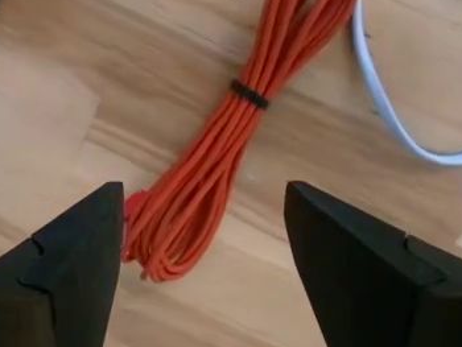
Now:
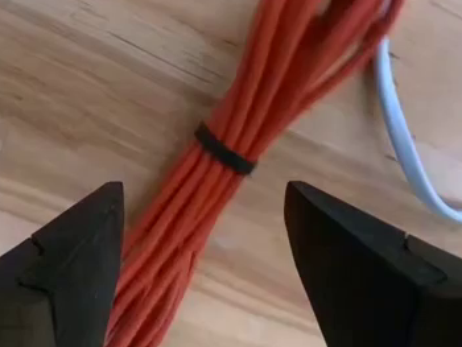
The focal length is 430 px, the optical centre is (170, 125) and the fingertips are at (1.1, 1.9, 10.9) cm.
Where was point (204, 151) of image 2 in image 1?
[234, 97]
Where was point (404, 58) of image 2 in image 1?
[375, 37]
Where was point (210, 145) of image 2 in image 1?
[239, 90]
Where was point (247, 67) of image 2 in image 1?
[260, 38]
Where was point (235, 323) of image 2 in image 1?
[259, 244]
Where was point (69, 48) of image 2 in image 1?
[149, 32]
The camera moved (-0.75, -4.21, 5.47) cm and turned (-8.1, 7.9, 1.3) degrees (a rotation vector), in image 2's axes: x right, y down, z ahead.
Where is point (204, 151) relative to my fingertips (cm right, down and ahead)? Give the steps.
Same point in image 1: (234, 97)
Lens distortion: small
With the camera's turn undone = (234, 97) rotated by (8.1, -7.9, -1.3) degrees = (173, 35)
Disparity in y = 35 - 151 = -116 px
Pixels from centre = 35 - 125 = -90 px
Depth = (focal length * move down - pixels from centre * move ahead) / disparity = (430 * (-4.21) - (-90) * 5.47) / (-116) = (-1810.3 - (-492.3)) / (-116) = -1318 / (-116) = 11.4 cm
Right of the camera = (x - centre x) * depth / focal length = (204 - 170) * 11.4 / 430 = 0.9 cm
Down from the camera = (y - centre y) * depth / focal length = (151 - 125) * 11.4 / 430 = 0.7 cm
Offset = (right, down, depth) - fingertips = (0.9, 0.7, 11.4) - (1.1, 1.9, 10.9) = (-0.2, -1.2, 0.5) cm
Between the fingers? maybe
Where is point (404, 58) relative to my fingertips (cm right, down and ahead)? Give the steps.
Same point in image 1: (375, 37)
Lens distortion: small
With the camera's turn undone = (375, 37) rotated by (8.1, -7.9, -1.3) degrees = (310, -26)
Disparity in x = 310 - 404 = -94 px
Pixels from centre = 310 - 170 = 140 px
Depth = (focal length * move right - pixels from centre * move ahead) / disparity = (430 * (-0.75) - 140 * 5.47) / (-94) = (-322.5 - 765.8) / (-94) = -1088.3 / (-94) = 11.6 cm
Right of the camera = (x - centre x) * depth / focal length = (404 - 170) * 11.6 / 430 = 6.3 cm
Down from the camera = (y - centre y) * depth / focal length = (58 - 125) * 11.6 / 430 = -1.8 cm
Offset = (right, down, depth) - fingertips = (6.3, -1.8, 11.6) - (1.1, 1.9, 10.9) = (5.2, -3.7, 0.7) cm
Between the fingers? no
